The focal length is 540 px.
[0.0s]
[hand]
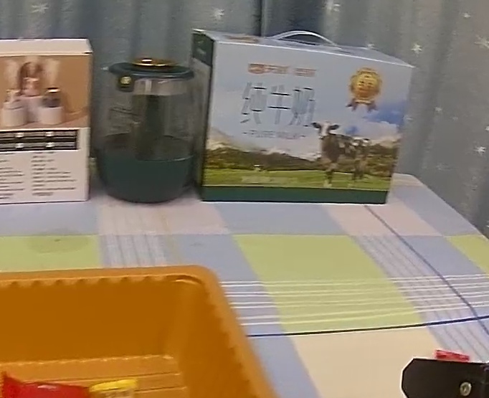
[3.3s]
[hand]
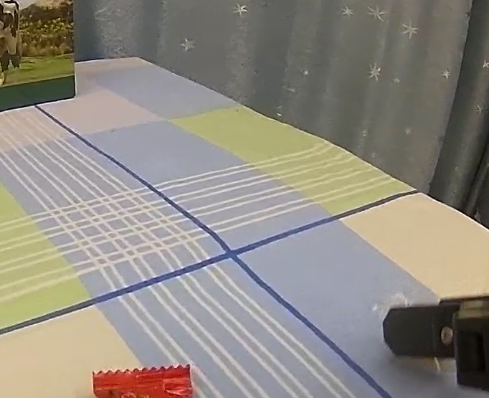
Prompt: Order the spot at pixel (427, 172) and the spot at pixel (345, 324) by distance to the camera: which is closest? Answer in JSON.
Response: {"result": "spot at pixel (345, 324)"}

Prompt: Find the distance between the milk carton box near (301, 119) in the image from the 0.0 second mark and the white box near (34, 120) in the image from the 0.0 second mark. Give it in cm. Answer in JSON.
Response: {"result_cm": 32.7}

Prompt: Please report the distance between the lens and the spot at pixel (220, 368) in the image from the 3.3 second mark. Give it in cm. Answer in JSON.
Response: {"result_cm": 19.3}

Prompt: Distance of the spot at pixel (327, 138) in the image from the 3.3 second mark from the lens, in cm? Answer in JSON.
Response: {"result_cm": 109.2}

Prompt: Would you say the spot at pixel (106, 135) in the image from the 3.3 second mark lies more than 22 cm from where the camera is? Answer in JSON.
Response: {"result": true}

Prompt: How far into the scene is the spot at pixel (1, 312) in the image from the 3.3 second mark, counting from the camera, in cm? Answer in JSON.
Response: {"result_cm": 20.1}

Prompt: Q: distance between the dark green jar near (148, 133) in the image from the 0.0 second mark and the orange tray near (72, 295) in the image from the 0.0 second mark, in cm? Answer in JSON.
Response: {"result_cm": 29.9}

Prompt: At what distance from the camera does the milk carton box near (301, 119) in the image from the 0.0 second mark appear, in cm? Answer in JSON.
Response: {"result_cm": 68.0}

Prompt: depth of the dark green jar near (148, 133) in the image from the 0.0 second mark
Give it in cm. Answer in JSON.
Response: {"result_cm": 62.9}

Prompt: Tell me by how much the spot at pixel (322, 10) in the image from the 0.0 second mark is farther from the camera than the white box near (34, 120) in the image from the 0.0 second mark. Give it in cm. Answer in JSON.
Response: {"result_cm": 23.7}

